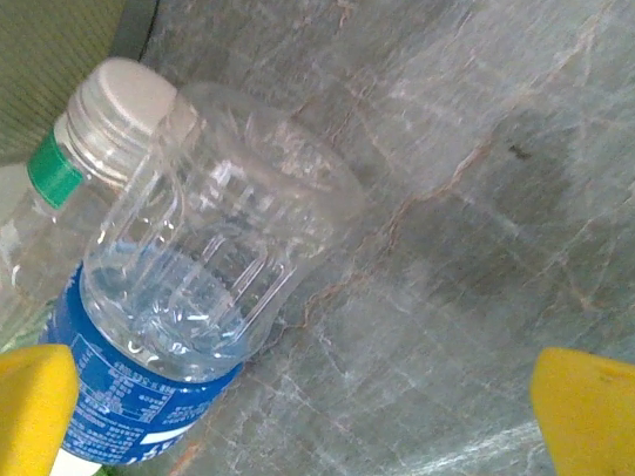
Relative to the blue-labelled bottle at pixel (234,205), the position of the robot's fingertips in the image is lower.
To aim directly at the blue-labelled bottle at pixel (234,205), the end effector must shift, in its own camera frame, up.
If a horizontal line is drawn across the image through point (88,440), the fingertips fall above it.
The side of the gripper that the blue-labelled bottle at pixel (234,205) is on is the left.
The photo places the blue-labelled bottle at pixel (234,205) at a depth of 114 mm.
